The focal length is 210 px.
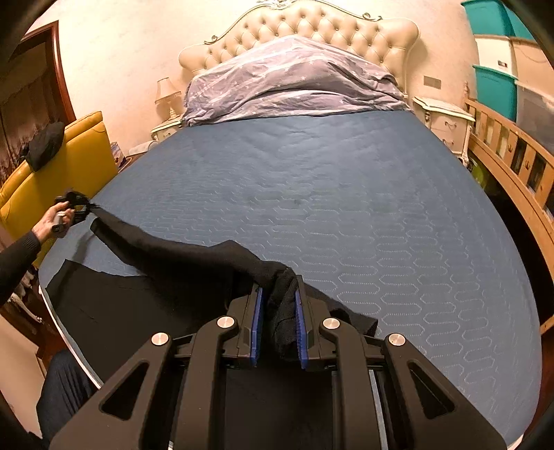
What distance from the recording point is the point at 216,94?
125.8cm

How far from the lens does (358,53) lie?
1.17 m

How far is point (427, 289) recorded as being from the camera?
272mm

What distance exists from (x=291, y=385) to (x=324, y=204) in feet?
1.20

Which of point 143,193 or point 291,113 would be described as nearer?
point 143,193

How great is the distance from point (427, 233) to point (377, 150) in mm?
399

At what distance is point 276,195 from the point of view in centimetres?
51.8

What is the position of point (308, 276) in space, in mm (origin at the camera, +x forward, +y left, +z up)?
(335, -48, -76)

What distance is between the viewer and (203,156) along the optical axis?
33.07 inches

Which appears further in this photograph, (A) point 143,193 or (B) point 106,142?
(B) point 106,142

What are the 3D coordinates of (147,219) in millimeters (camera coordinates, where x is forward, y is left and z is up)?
(549, 386, 29)

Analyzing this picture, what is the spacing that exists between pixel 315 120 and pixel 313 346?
108.4 centimetres

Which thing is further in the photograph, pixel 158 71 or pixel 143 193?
pixel 158 71

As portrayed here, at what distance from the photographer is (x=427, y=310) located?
247mm

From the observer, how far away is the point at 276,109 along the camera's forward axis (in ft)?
3.72

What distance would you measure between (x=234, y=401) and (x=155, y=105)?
256.3 cm

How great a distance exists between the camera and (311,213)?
1.468 feet

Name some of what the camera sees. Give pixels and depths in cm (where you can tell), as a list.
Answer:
- bunched purple star-print duvet (294, 80): 100.8 cm
- tufted cream headboard (311, 20)
- blue quilted sheet (398, 242): 35.1 cm
- blue mattress (346, 207): 44.4 cm
